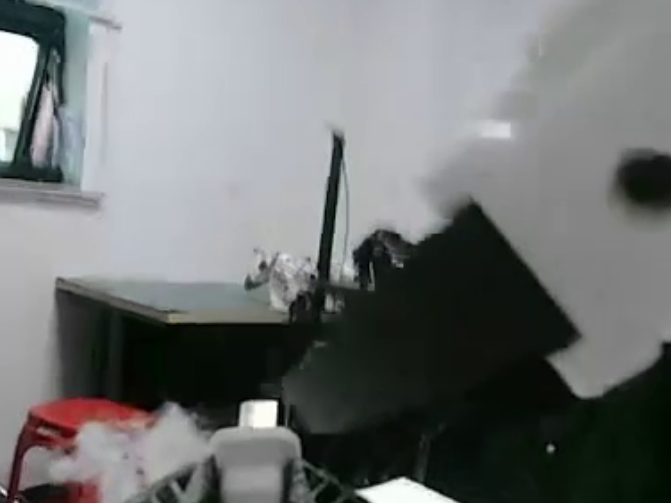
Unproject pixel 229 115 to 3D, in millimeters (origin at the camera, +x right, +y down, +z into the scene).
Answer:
(-368, -470, 2814)

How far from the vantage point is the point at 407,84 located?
3135 millimetres

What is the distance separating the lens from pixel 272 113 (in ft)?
9.642

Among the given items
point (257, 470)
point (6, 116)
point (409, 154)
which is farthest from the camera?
point (409, 154)

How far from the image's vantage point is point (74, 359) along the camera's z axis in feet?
8.040

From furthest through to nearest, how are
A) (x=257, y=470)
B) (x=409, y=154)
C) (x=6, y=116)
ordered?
1. (x=409, y=154)
2. (x=6, y=116)
3. (x=257, y=470)

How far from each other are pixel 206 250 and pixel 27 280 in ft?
2.089

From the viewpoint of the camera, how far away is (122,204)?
8.368 ft

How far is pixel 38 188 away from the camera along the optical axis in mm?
2358

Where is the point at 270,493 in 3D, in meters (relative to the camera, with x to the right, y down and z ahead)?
(-0.009, 0.035, 0.113)

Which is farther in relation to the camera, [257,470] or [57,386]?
[57,386]

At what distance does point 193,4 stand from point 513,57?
3.654 ft

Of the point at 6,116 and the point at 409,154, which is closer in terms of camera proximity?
the point at 6,116

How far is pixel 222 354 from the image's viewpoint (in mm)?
2302

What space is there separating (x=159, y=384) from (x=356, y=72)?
1524mm

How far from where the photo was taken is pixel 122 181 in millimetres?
2546

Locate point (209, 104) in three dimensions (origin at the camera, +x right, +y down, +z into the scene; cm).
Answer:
(-42.6, -49.6, 275.4)

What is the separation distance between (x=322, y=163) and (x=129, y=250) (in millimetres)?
879

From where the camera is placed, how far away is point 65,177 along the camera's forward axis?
8.004 ft

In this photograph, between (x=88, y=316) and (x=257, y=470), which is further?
(x=88, y=316)

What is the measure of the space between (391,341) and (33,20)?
249.0 cm

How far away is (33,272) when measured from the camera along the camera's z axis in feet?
7.753

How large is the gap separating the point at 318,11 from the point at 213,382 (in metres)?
1.484
